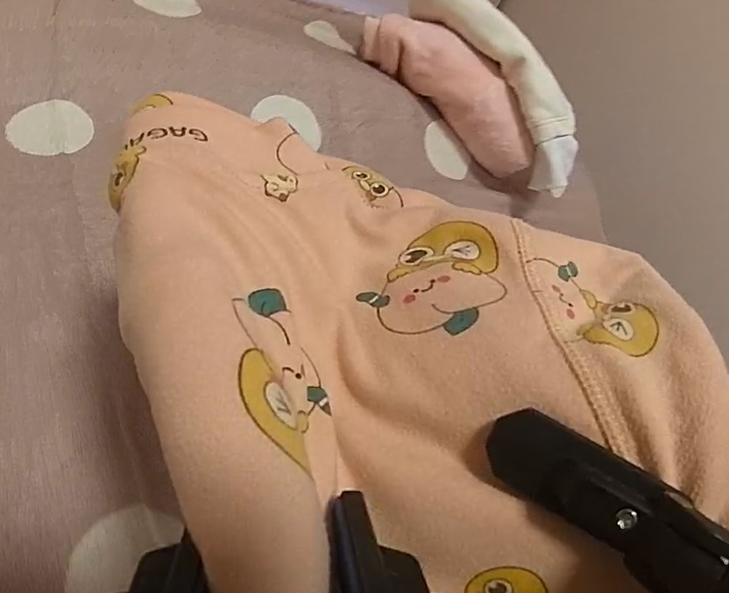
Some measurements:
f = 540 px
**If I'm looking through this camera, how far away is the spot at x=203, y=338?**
4.1 in

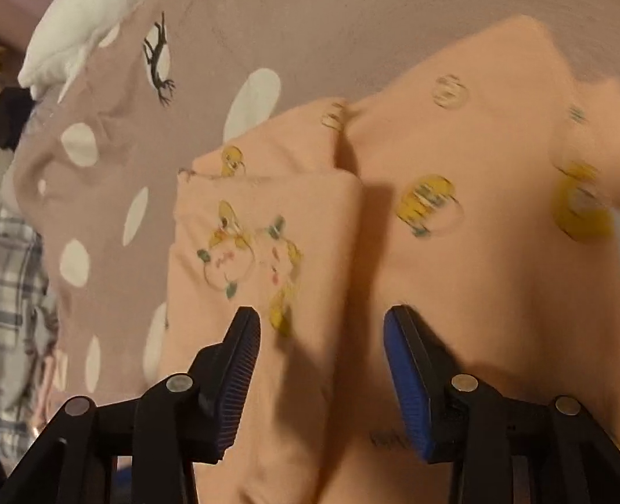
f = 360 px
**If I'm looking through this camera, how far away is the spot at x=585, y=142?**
3.3 in

